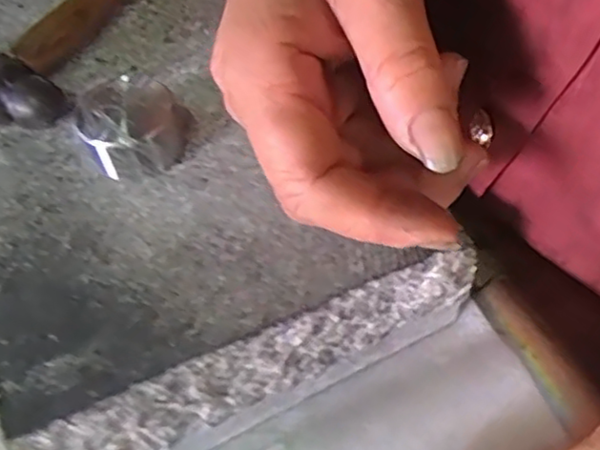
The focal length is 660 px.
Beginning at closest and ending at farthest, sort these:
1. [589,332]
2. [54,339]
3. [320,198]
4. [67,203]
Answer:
1. [320,198]
2. [54,339]
3. [67,203]
4. [589,332]

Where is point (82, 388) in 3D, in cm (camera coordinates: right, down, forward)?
(-6.1, 4.7, 20.6)

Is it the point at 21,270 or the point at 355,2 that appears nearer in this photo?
the point at 355,2

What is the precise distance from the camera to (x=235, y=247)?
229mm

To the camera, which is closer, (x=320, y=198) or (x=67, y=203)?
(x=320, y=198)

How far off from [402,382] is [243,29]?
0.146 meters

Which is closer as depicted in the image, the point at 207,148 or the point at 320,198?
the point at 320,198

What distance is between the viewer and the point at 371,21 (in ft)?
0.574

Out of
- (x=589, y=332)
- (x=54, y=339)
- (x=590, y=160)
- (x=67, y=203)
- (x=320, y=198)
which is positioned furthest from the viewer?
(x=589, y=332)

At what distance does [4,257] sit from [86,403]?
62 millimetres

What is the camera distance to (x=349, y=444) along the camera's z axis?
24.2cm

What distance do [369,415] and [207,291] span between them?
7.9 centimetres

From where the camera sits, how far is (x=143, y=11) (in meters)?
0.301

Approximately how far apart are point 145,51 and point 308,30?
13.1 cm

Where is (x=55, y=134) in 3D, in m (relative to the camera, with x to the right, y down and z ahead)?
(-0.091, -0.035, 0.264)

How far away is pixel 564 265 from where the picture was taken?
0.247 m

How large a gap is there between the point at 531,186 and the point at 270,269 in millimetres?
93

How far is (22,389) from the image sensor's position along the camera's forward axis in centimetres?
20.8

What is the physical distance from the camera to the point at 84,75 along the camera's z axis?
280mm

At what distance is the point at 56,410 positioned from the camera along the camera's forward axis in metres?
0.204

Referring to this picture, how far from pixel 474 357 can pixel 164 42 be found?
18.2 centimetres

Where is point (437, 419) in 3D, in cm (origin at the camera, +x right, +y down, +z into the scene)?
(5.1, 7.1, 24.4)

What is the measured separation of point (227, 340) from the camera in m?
0.209
